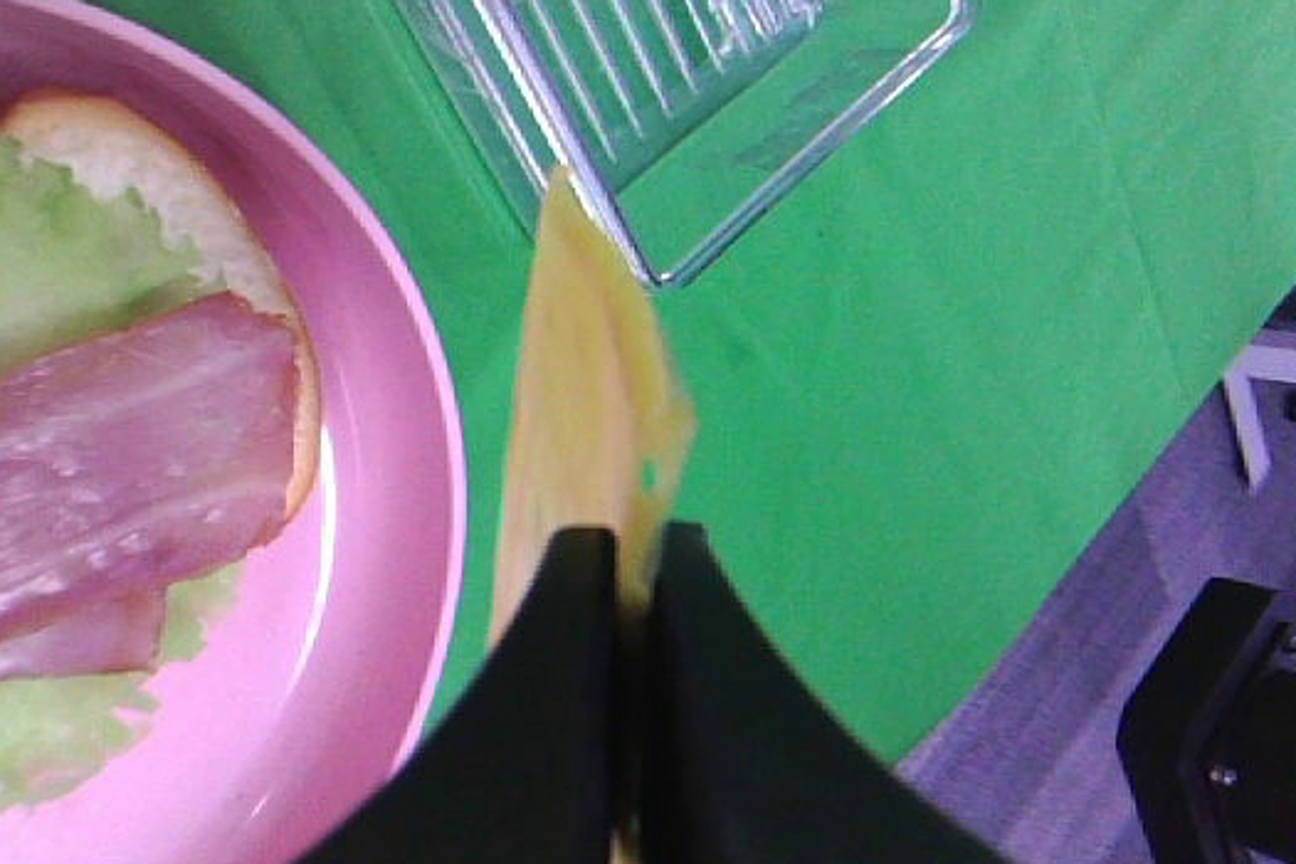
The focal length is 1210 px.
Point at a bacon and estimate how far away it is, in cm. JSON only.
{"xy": [20, 517], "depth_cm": 20.5}
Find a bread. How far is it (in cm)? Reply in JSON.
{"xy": [109, 146], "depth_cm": 21.4}
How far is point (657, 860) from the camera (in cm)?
9.4
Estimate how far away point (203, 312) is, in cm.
21.9
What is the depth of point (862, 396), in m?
0.378
